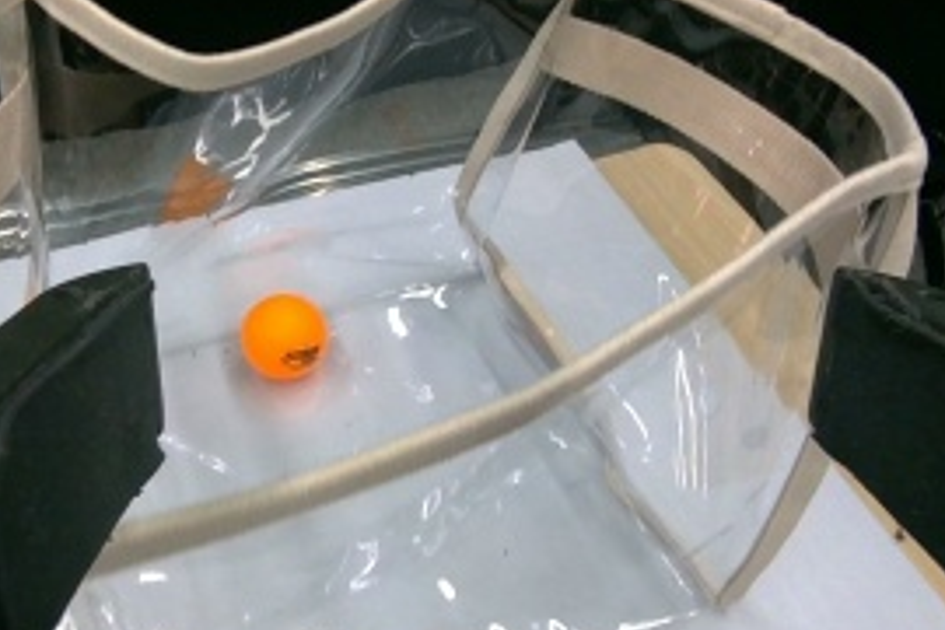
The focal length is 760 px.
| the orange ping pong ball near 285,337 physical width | 1.5 inches |
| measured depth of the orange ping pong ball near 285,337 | 13.9 inches |
